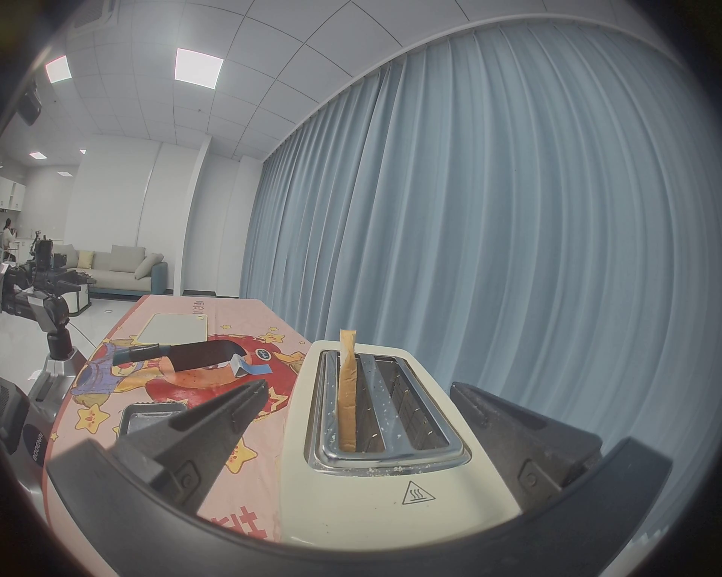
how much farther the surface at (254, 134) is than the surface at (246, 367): 1.983m
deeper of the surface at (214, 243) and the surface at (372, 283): the surface at (214, 243)
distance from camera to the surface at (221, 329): 0.519m
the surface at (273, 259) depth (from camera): 2.082m
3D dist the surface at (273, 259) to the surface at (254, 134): 2.232m
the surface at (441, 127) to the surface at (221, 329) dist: 1.297m
